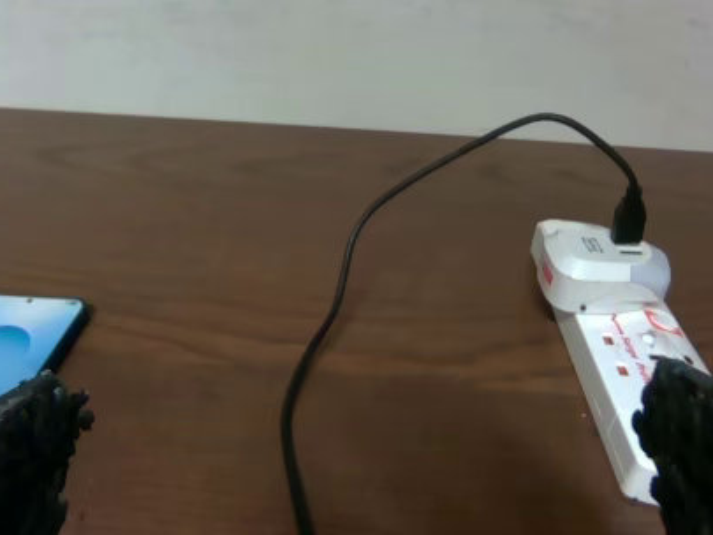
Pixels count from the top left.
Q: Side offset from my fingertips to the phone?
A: 19.3 cm left, more or less.
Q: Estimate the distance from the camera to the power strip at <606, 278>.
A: Its depth is about 31.6 cm.
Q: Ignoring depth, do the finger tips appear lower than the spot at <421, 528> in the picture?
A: No.
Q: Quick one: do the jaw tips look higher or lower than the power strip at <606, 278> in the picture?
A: In the picture, the jaw tips appear lower than the power strip at <606, 278>.
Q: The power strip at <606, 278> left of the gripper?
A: no
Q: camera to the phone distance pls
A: Its depth is about 32.2 cm.
